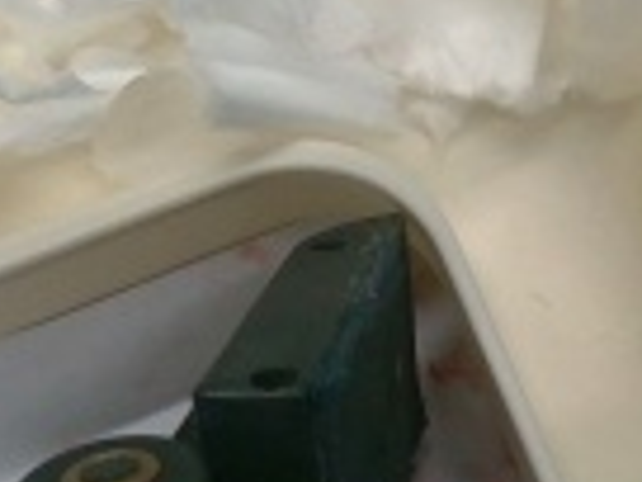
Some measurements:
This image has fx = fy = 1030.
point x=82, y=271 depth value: 4 inches
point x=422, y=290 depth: 4 inches
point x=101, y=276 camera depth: 4 inches
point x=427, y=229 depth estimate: 4 inches
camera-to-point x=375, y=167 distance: 4 inches
